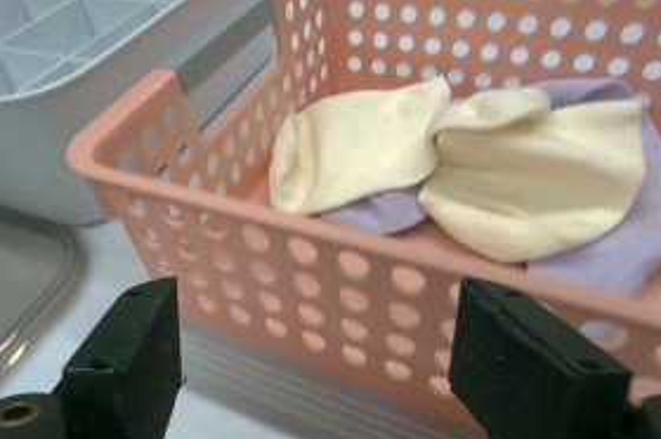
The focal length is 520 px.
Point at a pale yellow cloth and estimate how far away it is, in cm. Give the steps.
Location: (532, 185)
Edge pixels: (532, 90), (532, 258)
Span in pixels = 258 - 90 = 168 px
True span: about 7.1 cm
Depth = focal length * true span / span in pixels = 520 * 7.1 / 168 = 22.0 cm
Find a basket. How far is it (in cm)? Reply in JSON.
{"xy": [331, 293], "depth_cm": 15.3}
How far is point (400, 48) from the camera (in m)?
0.288
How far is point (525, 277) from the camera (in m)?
0.093
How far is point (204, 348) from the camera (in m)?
0.209
